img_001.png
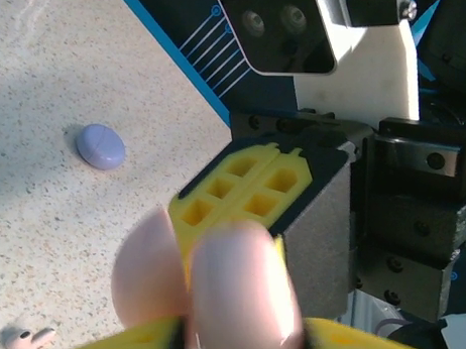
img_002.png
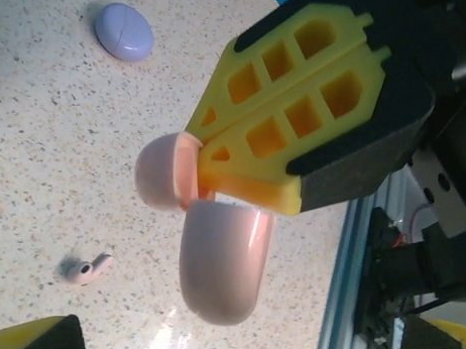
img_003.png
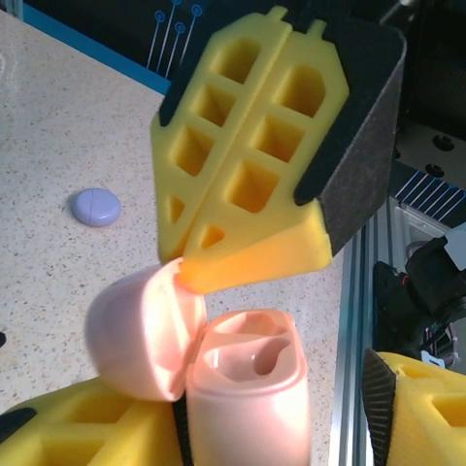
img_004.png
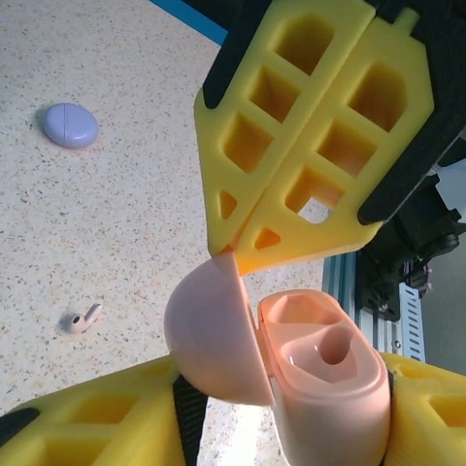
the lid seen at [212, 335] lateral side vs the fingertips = left
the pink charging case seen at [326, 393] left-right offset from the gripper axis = right by 0.7 centimetres
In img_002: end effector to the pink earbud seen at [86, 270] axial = 12.5 centimetres
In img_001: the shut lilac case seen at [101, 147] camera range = 37.9 centimetres
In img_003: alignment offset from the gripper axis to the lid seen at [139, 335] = left by 2.4 centimetres; up by 2.9 centimetres
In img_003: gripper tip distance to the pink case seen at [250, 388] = 3.5 centimetres
